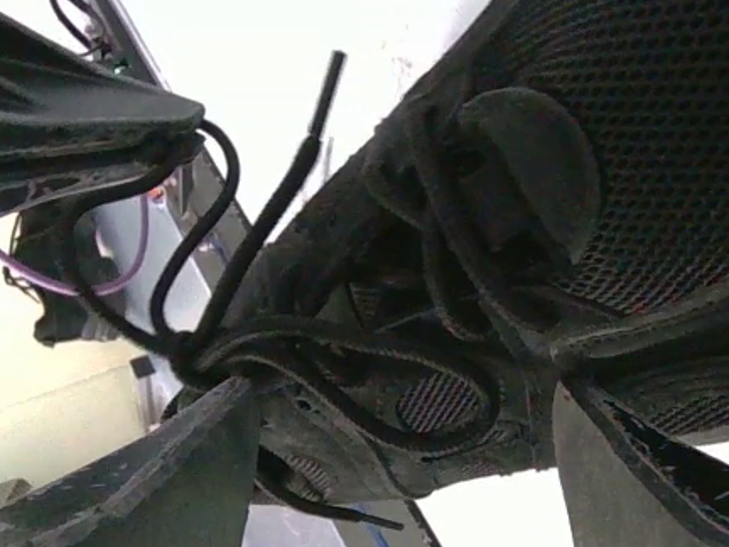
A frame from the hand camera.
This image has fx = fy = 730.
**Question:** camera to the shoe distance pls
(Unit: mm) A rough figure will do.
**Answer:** 93 mm

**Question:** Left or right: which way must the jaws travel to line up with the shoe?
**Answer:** right

